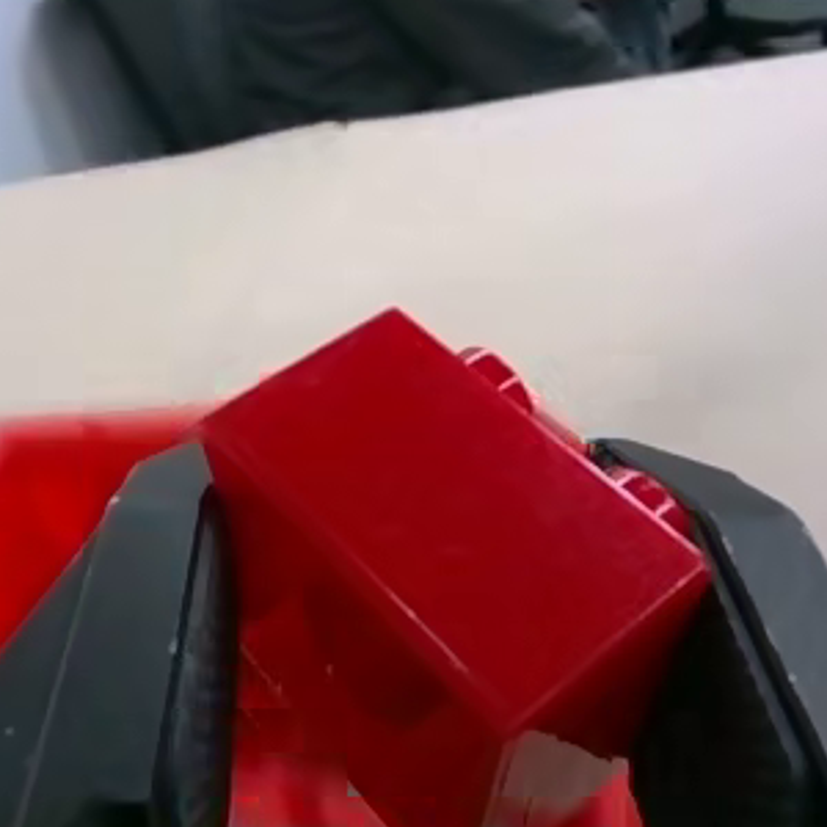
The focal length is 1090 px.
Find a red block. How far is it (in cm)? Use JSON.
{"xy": [467, 605], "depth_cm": 7.3}
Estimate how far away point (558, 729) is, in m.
0.072
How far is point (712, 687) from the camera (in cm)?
7.1
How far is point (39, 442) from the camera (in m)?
0.280
